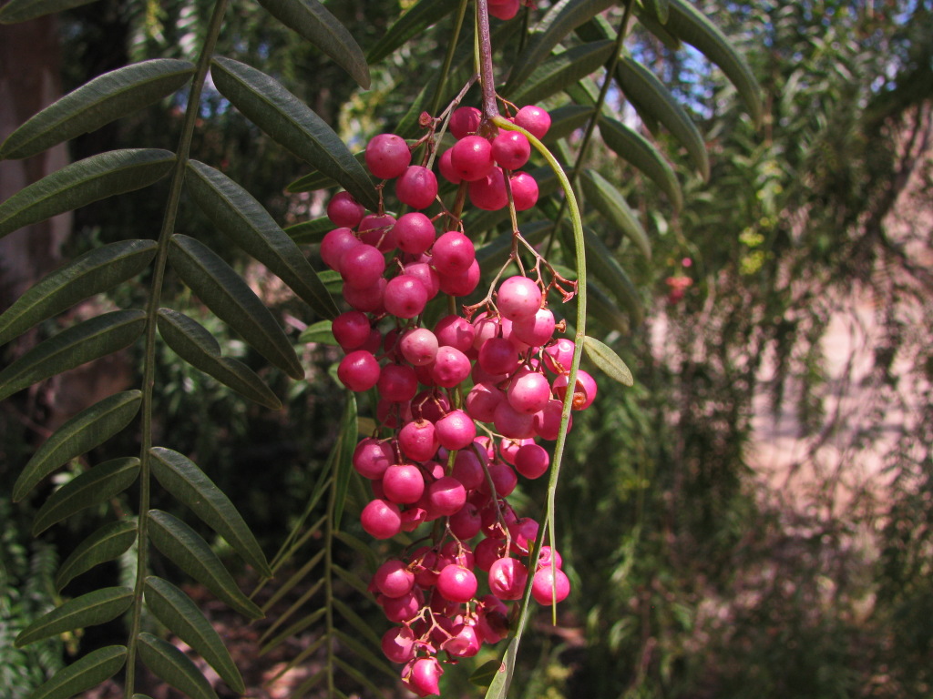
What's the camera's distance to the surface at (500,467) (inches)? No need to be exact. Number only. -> 6
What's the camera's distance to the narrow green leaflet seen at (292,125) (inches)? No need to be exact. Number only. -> 6
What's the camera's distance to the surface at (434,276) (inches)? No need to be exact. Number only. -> 6
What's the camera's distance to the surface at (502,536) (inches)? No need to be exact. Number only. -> 6
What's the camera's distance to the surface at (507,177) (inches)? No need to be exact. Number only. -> 6
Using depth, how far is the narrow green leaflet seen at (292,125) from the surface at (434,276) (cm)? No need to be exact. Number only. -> 3
